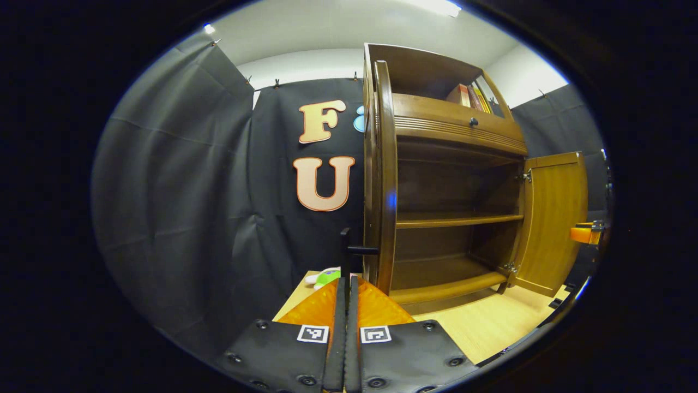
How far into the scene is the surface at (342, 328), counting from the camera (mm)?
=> around 61 millimeters
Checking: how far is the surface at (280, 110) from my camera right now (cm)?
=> around 94 centimeters
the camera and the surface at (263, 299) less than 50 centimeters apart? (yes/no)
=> no
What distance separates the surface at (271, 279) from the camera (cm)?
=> around 88 centimeters
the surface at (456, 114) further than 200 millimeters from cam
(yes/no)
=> yes
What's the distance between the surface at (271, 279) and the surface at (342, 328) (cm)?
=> around 105 centimeters
